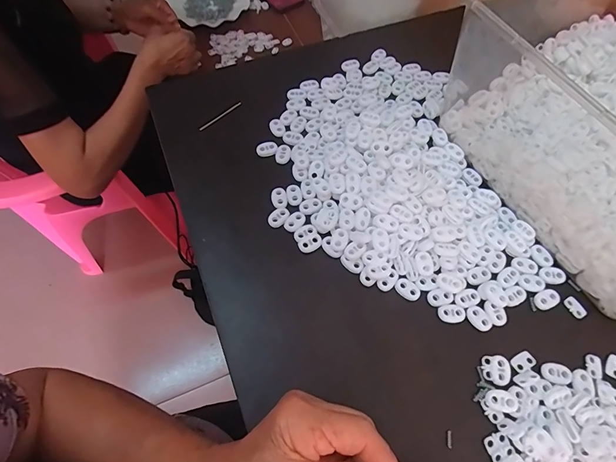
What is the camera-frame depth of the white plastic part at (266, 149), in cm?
38.4
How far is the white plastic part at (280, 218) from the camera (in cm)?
34.9
